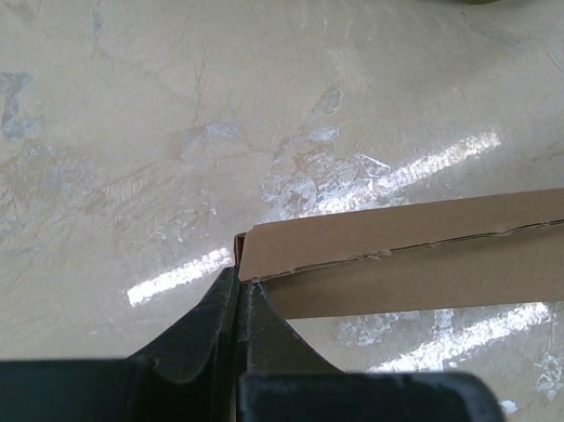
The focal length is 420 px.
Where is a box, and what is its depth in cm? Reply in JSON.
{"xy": [532, 246], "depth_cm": 13.6}
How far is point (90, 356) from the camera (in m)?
0.292
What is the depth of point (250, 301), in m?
0.112
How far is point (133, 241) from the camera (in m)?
0.297
